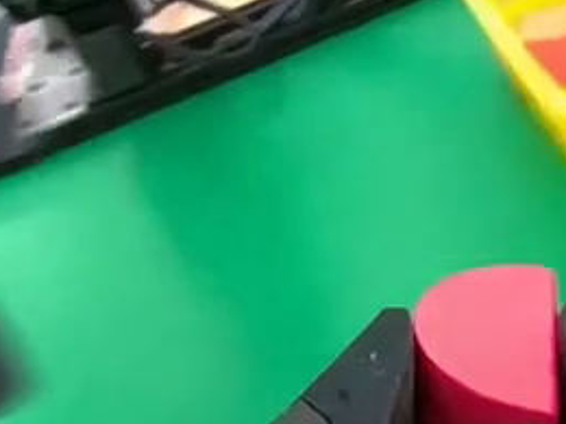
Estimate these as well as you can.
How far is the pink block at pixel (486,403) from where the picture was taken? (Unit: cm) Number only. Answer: 8.1
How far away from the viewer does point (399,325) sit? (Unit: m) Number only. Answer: 0.097
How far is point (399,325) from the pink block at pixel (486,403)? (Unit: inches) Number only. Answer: 0.8
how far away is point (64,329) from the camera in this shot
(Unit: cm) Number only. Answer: 37.0
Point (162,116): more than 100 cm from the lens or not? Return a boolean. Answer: False
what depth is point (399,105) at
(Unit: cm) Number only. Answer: 40.1
